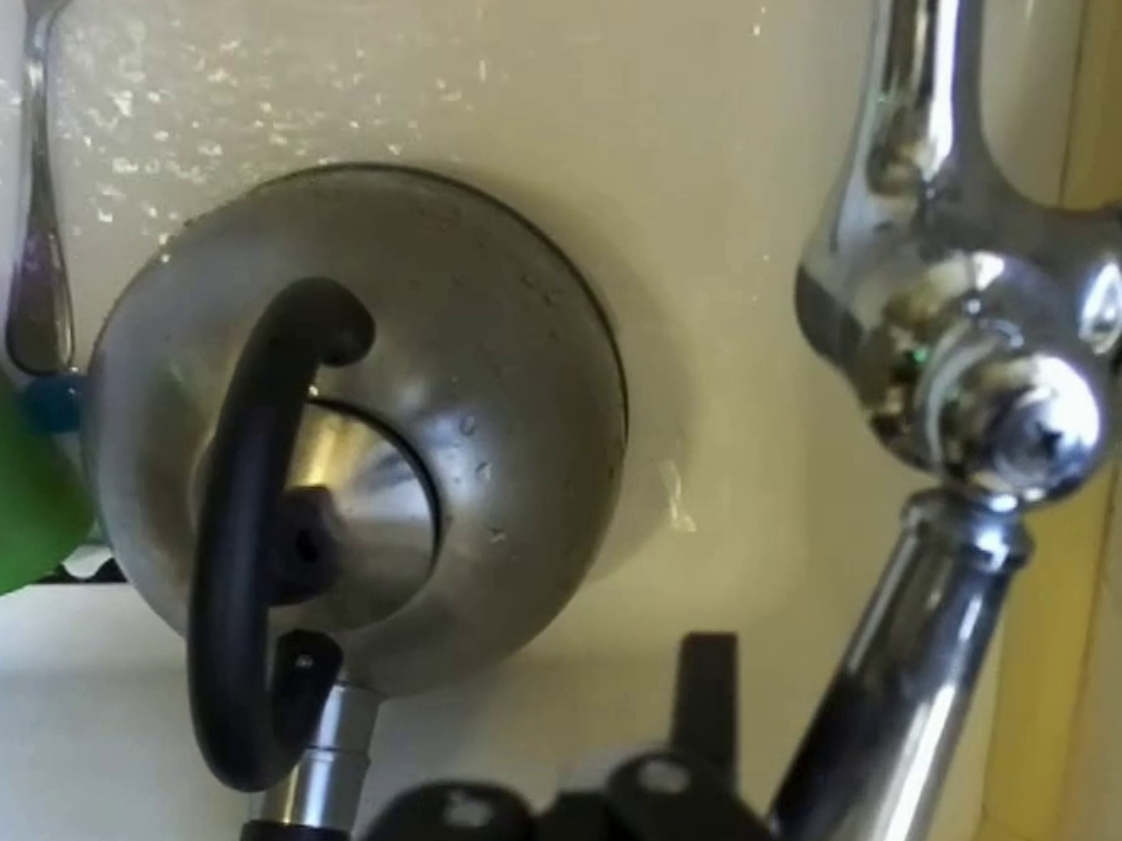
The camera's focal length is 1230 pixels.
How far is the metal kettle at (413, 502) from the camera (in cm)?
42.4
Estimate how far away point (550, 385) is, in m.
0.408
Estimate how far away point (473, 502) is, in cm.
39.2
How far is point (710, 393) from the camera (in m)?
0.509
